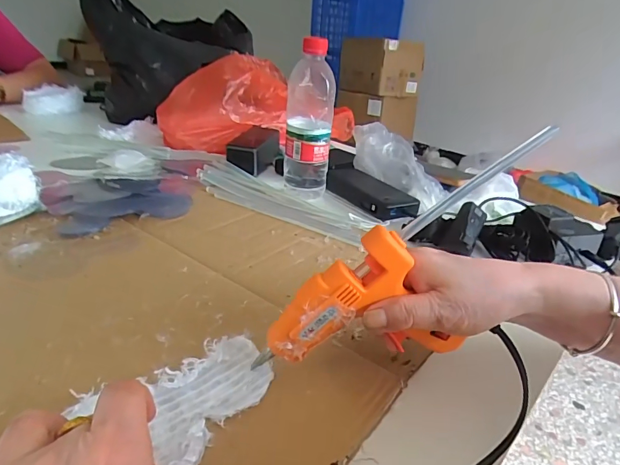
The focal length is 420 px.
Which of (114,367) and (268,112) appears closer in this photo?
(114,367)

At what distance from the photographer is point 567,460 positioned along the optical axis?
1144 mm

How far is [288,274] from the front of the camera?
0.432m

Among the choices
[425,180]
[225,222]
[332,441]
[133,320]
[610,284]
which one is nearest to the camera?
[332,441]

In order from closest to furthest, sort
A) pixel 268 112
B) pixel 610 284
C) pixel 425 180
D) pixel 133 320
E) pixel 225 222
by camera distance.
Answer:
pixel 610 284
pixel 133 320
pixel 225 222
pixel 425 180
pixel 268 112

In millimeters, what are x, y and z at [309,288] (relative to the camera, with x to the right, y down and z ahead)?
(0, 37, 279)

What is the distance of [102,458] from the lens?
6.59 inches

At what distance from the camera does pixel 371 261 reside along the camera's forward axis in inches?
10.75

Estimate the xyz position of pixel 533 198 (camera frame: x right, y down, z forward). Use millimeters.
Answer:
(1349, -206, 2459)

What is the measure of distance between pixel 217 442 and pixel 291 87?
43.8 centimetres

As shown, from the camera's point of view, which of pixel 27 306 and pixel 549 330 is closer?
pixel 549 330

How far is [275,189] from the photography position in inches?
25.10

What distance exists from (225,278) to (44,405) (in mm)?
179

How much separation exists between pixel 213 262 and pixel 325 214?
0.169m

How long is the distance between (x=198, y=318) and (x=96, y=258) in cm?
15.1

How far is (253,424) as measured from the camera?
268mm

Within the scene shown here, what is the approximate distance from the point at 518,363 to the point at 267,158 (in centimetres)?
58.6

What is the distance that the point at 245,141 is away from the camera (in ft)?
2.586

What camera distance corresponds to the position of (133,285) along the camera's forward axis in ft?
1.318

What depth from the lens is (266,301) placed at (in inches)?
15.27

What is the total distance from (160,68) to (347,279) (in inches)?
30.88

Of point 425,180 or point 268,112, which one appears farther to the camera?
point 268,112

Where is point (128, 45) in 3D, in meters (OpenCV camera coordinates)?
(-0.375, -0.388, 0.897)
